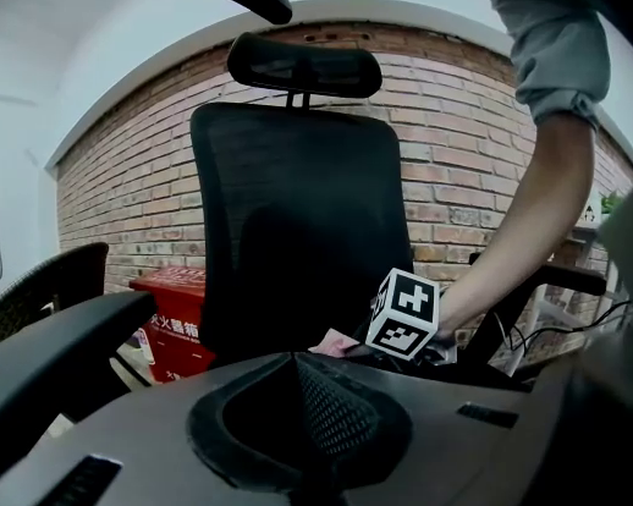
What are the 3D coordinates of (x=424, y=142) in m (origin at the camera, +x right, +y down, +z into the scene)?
(0.347, -0.346, 0.505)

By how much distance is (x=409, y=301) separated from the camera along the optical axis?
7.90 inches

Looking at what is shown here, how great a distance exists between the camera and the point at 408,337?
7.76 inches

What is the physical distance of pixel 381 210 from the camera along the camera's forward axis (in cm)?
42.9

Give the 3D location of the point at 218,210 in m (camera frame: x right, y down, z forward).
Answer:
(-0.179, -0.080, 0.305)

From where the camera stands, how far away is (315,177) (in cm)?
38.8

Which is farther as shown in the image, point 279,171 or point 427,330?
point 279,171

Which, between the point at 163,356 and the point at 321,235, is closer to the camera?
the point at 321,235

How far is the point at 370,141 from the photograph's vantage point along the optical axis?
45.2cm

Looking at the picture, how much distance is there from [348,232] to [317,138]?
0.784 feet

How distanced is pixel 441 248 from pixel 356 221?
34.9 centimetres

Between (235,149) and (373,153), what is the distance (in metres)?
0.336

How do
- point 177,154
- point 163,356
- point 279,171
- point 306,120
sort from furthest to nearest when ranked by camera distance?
point 177,154 > point 163,356 > point 306,120 > point 279,171

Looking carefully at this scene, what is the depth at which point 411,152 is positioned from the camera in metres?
0.514

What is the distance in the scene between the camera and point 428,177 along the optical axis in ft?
1.712

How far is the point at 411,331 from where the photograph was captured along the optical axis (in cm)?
19.2

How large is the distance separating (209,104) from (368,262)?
0.530 meters

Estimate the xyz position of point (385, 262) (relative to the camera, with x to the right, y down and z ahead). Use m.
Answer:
(0.159, 0.020, 0.419)

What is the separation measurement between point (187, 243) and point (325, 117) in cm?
64.0

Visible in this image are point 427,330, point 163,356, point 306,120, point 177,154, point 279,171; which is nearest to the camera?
point 427,330

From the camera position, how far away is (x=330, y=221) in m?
0.388

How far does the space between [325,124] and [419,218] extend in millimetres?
383
